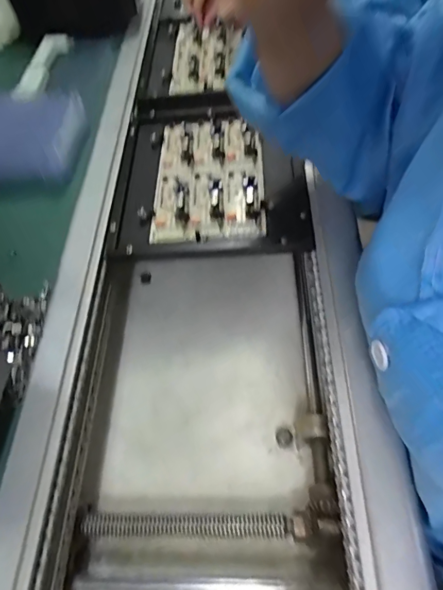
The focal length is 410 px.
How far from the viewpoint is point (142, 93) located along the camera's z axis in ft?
2.119

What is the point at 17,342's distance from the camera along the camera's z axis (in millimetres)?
418

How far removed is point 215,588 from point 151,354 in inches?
10.69

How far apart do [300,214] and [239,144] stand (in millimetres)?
164

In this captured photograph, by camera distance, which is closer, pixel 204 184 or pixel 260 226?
pixel 260 226

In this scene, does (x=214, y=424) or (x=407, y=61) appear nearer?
(x=407, y=61)

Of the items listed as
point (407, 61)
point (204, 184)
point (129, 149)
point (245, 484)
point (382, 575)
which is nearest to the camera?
point (382, 575)

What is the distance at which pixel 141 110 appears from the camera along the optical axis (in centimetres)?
61.2

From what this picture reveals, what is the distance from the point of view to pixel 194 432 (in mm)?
473

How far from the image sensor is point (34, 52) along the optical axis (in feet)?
2.376

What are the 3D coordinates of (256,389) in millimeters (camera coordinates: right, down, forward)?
(42, 114, 495)

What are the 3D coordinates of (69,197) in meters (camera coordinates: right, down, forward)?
(-0.212, -0.136, 0.574)

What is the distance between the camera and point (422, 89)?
30.5 centimetres

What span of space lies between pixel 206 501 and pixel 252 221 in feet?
1.011

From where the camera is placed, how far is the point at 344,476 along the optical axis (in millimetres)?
332

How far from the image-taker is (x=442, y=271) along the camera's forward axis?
23.4 cm

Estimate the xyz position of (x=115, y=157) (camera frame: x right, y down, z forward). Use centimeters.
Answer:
(-14.7, -19.1, 56.9)

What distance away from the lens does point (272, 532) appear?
37.2cm

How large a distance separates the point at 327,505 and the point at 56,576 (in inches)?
9.37

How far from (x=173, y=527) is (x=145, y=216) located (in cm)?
33.1

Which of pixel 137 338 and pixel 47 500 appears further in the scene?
pixel 137 338

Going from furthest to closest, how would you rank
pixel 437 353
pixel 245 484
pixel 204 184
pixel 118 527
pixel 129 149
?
pixel 129 149 → pixel 204 184 → pixel 245 484 → pixel 118 527 → pixel 437 353

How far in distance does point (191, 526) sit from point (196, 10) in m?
0.801
